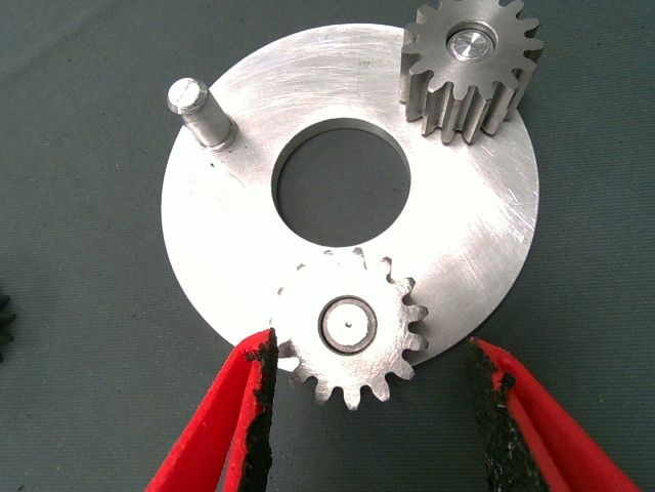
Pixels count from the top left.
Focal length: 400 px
Input: Give me the range from the camera to the surface at (468, 302). Give it in centimeters. Reply in plain English.
Output: In this image, the depth of the surface at (468, 302) is roughly 13 cm.
Input: What's the length of the vector from the shiny round disc at (481, 226) to the surface at (368, 185) in centimeters? Reply in plain English.
Output: In the real scene, the shiny round disc at (481, 226) and the surface at (368, 185) are separated by 4 cm, point to point.
Input: In three-dimensional space, how far apart are the surface at (281, 334) and the surface at (468, 302) in centimeters? Reply in plain English.
Output: The direct distance between the surface at (281, 334) and the surface at (468, 302) works out to 6 cm.
Input: Can you see whether the surface at (180, 99) or the surface at (288, 149) is farther from the camera? Reply in plain English.
Output: When the surface at (180, 99) and the surface at (288, 149) are compared by camera distance, the farther is the surface at (288, 149).
Input: farther from camera: the surface at (309, 229) or the surface at (281, 334)? Reply in plain English.
Output: From the camera's viewpoint, the farther of the surface at (309, 229) and the surface at (281, 334) is the surface at (309, 229).
